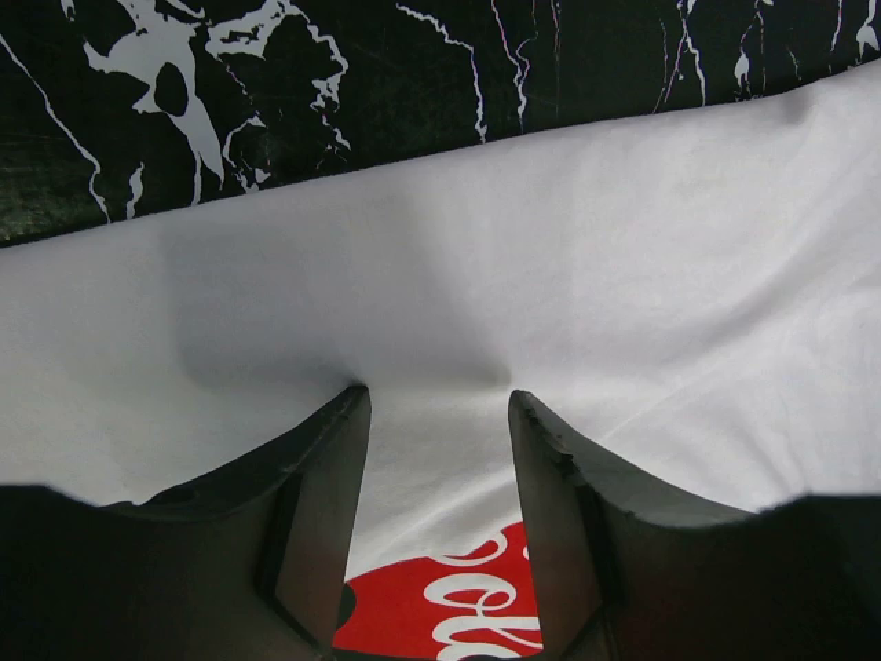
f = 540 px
Question: How far does the arm still need to advance before the fingertips are even with the white cloth at (668,274) (millimeters)? A rough figure will do. Return JSON.
Answer: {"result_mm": 44}

Question: gripper has to go right for the white cloth at (668,274)? Return JSON.
Answer: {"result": true}

